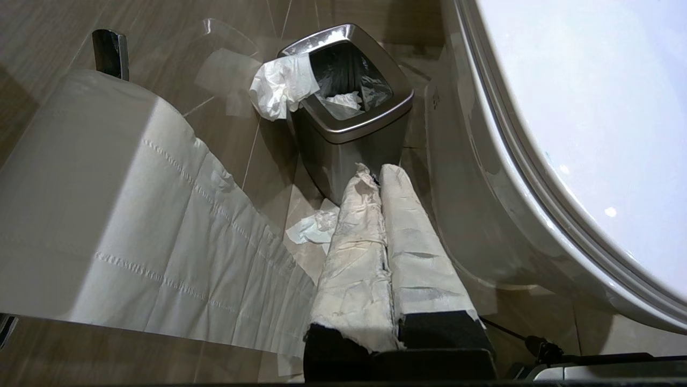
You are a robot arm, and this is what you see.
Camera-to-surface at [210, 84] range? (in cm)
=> 40.1 centimeters
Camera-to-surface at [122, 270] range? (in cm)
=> 15.4 centimeters
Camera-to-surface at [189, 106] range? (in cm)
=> 36.3 centimeters
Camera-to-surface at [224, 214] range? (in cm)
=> 23.8 centimeters
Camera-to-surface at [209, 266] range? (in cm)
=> 22.8 centimeters
